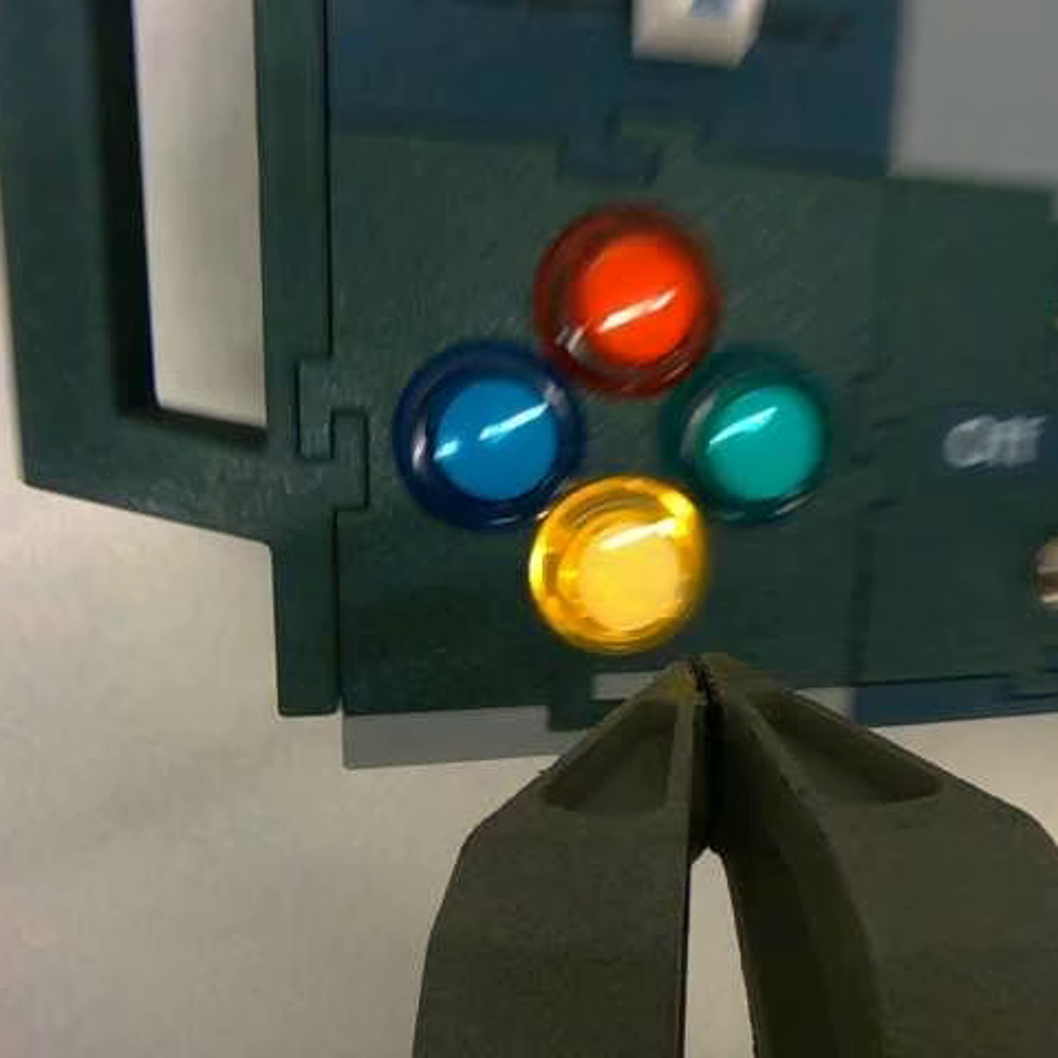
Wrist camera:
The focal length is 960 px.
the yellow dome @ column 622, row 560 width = 3.3 centimetres.
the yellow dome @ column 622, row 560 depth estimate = 17.0 centimetres.
